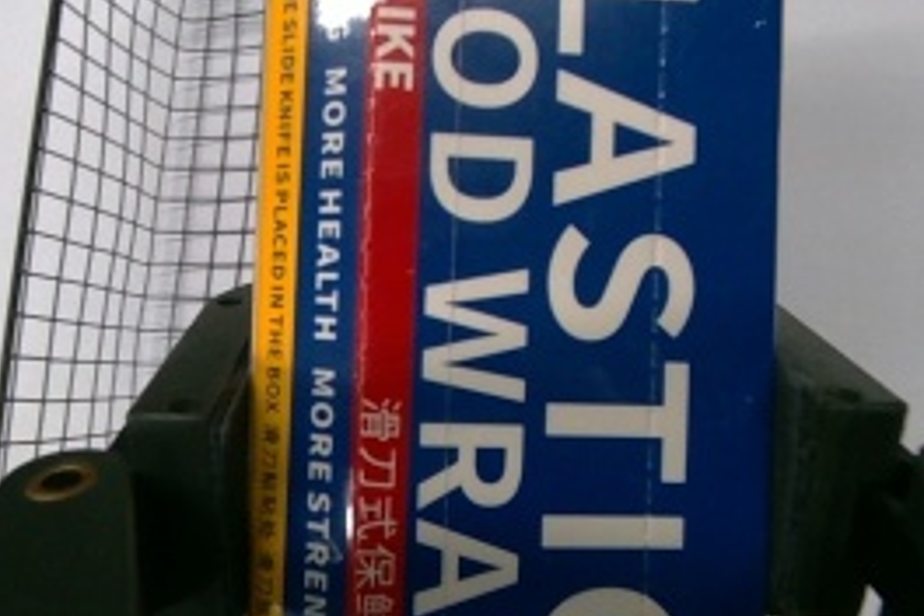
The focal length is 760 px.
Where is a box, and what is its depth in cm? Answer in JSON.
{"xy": [509, 467], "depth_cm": 6.5}
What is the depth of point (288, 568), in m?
0.07
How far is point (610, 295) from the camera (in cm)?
6.5
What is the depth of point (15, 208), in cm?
33.1
